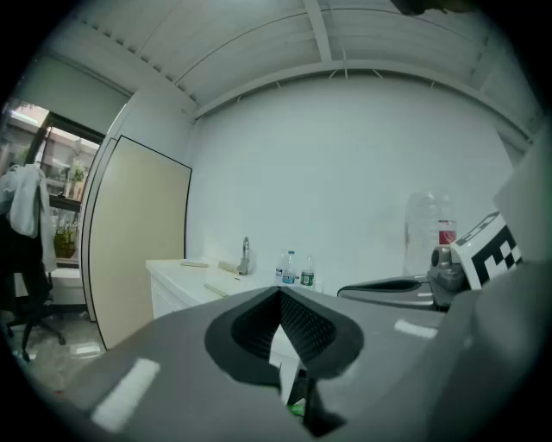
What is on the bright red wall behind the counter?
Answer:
The wall behind the counter is white, not red, and it looks plain.
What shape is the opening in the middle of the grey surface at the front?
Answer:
Roughly a diamond
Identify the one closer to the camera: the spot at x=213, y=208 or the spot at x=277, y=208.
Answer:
The spot at x=277, y=208, by the look of it.
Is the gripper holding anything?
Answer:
It's not clear that the gripper is holding anything, though something white and something green show in the dark opening at the front.
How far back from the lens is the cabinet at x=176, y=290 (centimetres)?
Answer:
Somewhere near 45.4 cm.
